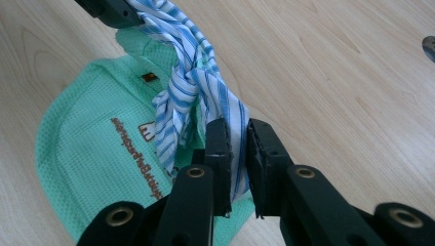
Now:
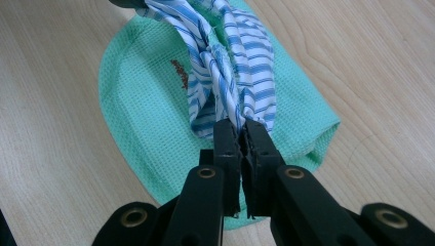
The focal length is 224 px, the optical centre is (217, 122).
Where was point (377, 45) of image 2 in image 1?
[304, 86]
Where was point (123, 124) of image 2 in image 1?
[62, 188]
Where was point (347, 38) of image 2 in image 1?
[277, 82]
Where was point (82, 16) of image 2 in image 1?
[21, 83]
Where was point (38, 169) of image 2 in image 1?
out of view
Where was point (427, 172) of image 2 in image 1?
[356, 201]
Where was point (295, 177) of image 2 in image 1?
on the gripper
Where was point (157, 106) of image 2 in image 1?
[97, 165]
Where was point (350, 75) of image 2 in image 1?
[282, 116]
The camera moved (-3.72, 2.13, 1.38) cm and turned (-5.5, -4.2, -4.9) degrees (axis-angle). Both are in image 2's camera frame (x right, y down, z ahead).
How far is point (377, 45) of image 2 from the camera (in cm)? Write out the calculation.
In image 1: (304, 86)
Lens distortion: small
Corrected for the turn = (304, 86) rotated by (5.5, 4.2, 4.9) degrees = (329, 71)
Shift in x = 329 - 377 = -48 px
Pixels from centre = 329 - 217 = 112 px
Depth = (focal length * move right - pixels from centre * move ahead) / shift = (224 * (-3.72) - 112 * 1.38) / (-48) = (-833.28 - 154.56) / (-48) = -987.84 / (-48) = 20.6 cm
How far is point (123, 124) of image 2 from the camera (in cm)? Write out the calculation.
In image 1: (62, 188)
Lens distortion: small
Corrected for the turn = (62, 188) rotated by (5.5, 4.2, 4.9) degrees = (84, 151)
Shift in x = 84 - 123 = -39 px
Pixels from centre = 84 - 217 = -133 px
Depth = (focal length * move right - pixels from centre * move ahead) / shift = (224 * (-3.72) - (-133) * 1.38) / (-39) = (-833.28 - (-183.54)) / (-39) = -649.74 / (-39) = 16.7 cm
